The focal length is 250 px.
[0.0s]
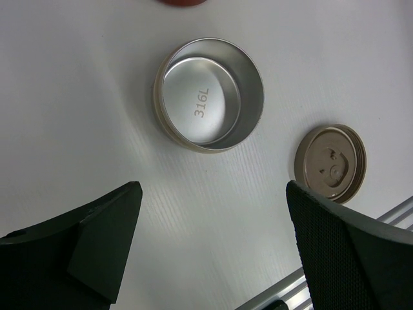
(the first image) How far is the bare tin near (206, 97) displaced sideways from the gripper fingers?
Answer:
0.6 centimetres to the left
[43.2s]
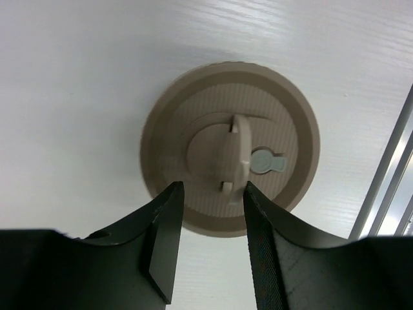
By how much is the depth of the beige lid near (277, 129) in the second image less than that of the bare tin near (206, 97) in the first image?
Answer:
13.4 centimetres
